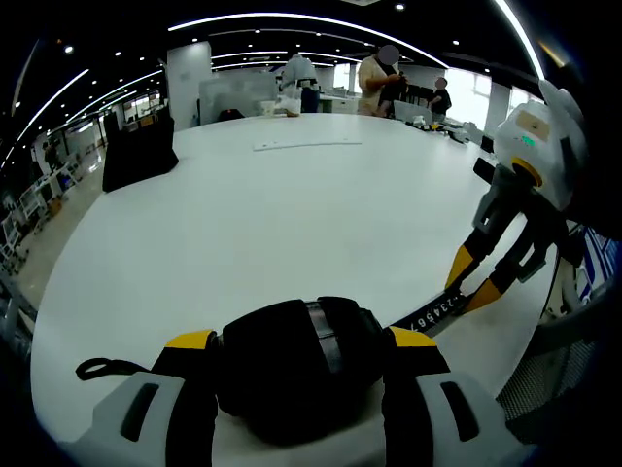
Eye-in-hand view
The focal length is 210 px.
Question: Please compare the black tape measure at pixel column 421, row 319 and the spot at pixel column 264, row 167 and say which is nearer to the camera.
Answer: Going with the black tape measure at pixel column 421, row 319.

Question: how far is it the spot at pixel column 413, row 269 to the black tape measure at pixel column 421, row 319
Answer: Around 67 mm, point to point.

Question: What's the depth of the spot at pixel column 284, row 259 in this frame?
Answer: Its depth is about 205 mm.

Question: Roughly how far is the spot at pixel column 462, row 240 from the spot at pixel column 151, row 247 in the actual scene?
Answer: Just about 422 mm.

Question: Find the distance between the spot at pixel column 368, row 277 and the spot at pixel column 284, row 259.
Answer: The distance is about 86 mm.

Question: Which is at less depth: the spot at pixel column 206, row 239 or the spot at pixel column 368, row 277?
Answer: The spot at pixel column 368, row 277 is the nearer one.

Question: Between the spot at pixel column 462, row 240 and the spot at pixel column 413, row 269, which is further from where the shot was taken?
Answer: The spot at pixel column 462, row 240 is farther.

